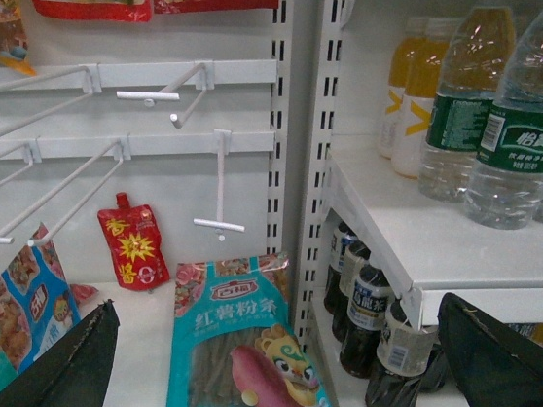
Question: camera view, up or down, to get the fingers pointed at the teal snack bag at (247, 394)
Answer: Down

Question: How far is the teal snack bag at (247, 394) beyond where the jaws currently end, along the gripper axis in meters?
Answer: 0.217 metres

